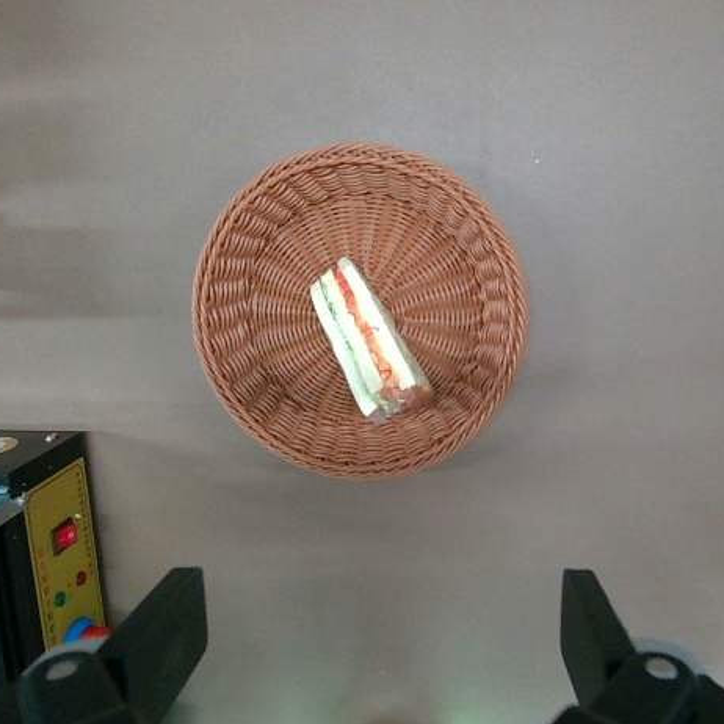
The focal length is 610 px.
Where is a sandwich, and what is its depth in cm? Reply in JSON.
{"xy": [369, 340], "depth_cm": 49.5}
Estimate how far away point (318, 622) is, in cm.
66.0
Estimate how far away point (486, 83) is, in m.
0.537
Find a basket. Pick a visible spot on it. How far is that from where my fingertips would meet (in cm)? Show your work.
Where the fingertips would meet: pixel (388, 579), depth: about 16.3 cm
Basket: pixel (256, 249), depth: about 55.4 cm
Ahead = object depth - fingertip depth = 55.4 - 16.3 = 39.1 cm
Right of the fingertips: about -15.0 cm
Down from the fingertips: about -17.5 cm
Total distance = sqrt(ahead^2 + right^2 + down^2) = sqrt(39.1^2 + (-15.0)^2 + (-17.5)^2) = 45.4 cm
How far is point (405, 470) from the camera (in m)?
0.564
